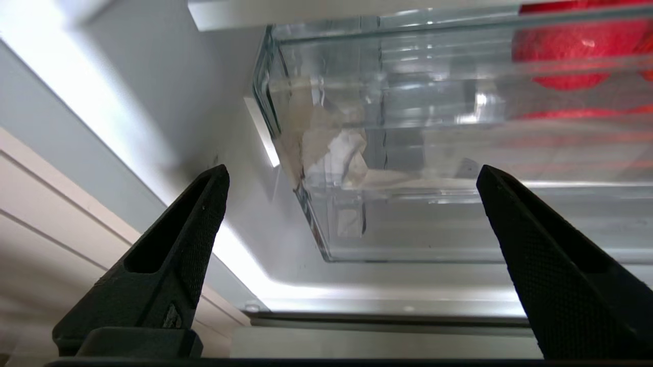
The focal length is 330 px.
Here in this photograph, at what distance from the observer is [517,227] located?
9.4 cm

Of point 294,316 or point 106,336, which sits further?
point 294,316

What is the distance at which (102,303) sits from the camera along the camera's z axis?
0.211 ft

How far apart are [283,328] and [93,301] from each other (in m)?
0.193

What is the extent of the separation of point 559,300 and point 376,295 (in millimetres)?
151

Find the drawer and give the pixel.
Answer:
[433, 224]

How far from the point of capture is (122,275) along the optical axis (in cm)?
7.1

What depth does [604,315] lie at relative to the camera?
0.064 m

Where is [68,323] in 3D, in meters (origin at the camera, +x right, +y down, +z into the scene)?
(-0.049, 0.026, 0.060)

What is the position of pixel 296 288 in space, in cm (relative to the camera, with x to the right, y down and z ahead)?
(-2.2, 7.0, 22.1)

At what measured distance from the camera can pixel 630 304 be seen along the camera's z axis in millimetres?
65

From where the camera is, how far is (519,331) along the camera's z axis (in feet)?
0.709

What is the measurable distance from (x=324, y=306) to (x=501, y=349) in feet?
0.391

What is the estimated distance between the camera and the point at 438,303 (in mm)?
214

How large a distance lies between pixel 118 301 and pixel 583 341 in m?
0.097

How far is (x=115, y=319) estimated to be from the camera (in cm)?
6.2
